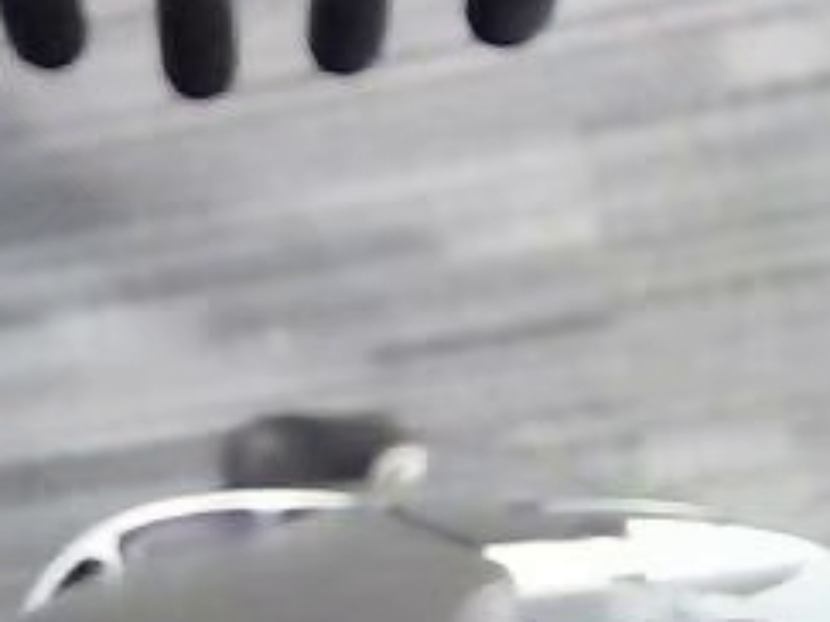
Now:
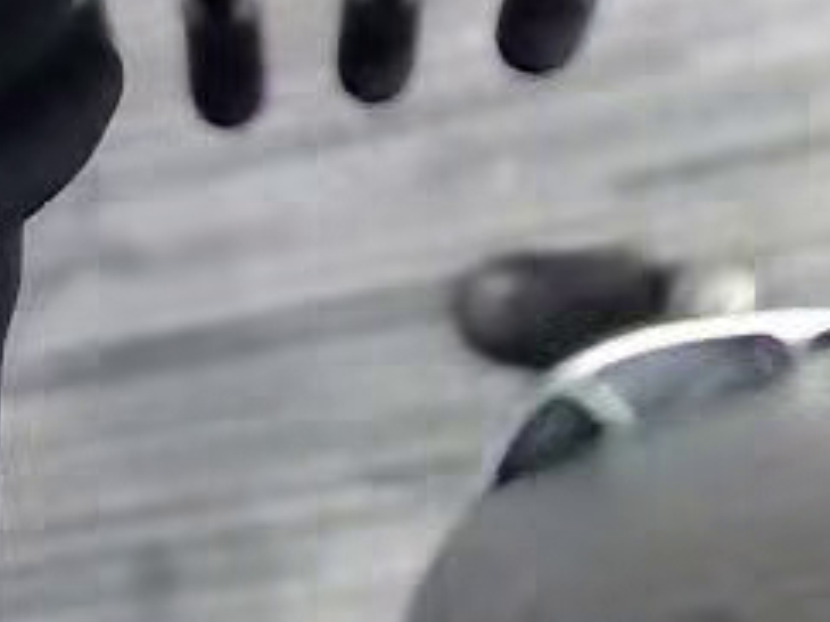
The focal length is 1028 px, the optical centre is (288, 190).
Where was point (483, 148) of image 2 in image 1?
[261, 316]
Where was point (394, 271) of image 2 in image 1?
[169, 427]
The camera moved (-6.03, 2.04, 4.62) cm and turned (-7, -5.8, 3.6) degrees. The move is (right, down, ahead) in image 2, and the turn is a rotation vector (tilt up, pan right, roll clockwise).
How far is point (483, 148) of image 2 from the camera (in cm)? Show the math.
In image 1: (261, 316)
Lens distortion: small
Without the rotation = (261, 316) rotated by (7, 5.8, -3.6) degrees = (369, 188)
Disparity in x = 369 - 483 = -114 px
Pixels from centre = 369 - 288 = 81 px
Depth = (focal length × move right - pixels from centre × move ahead) / disparity = (1028 × (-6.03) - 81 × 4.62) / (-114) = (-6198.84 - 374.22) / (-114) = -6573.06 / (-114) = 57.7 cm
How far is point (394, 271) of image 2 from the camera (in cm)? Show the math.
In image 1: (169, 427)
Lens distortion: small
Without the rotation = (169, 427) rotated by (7, 5.8, -3.6) degrees = (286, 300)
Disparity in x = 286 - 394 = -108 px
Pixels from centre = 286 - 288 = -2 px
Depth = (focal length × move right - pixels from centre × move ahead) / disparity = (1028 × (-6.03) - (-2) × 4.62) / (-108) = (-6198.84 - (-9.24)) / (-108) = -6189.6 / (-108) = 57.3 cm
